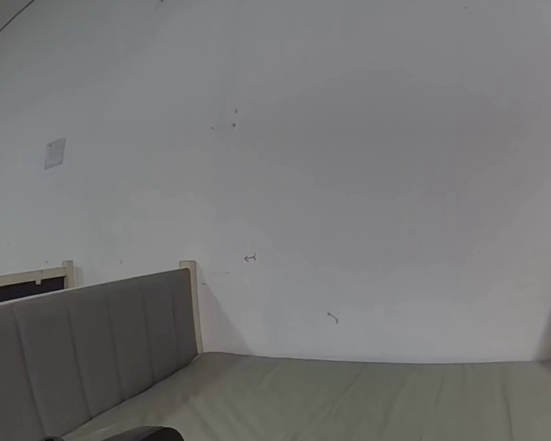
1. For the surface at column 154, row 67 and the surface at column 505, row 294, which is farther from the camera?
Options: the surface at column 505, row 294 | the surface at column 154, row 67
the surface at column 154, row 67
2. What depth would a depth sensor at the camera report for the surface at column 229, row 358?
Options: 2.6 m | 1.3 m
1.3 m
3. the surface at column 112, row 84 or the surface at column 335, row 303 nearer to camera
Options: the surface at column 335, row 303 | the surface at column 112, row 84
the surface at column 335, row 303
